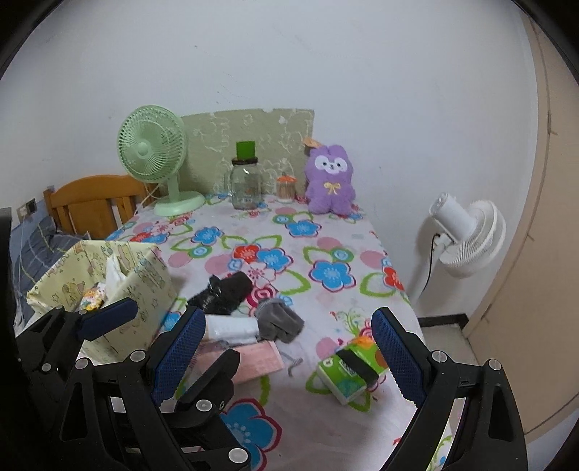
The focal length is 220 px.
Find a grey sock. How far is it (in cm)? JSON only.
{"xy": [278, 321], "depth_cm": 24.1}
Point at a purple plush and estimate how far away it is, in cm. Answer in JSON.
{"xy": [328, 169], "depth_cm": 57.2}
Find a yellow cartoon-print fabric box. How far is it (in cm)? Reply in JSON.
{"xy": [151, 300], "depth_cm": 24.4}
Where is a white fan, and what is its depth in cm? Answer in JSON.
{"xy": [471, 239], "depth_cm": 51.1}
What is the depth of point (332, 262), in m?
0.405
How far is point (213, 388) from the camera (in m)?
0.088
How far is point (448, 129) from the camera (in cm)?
54.3
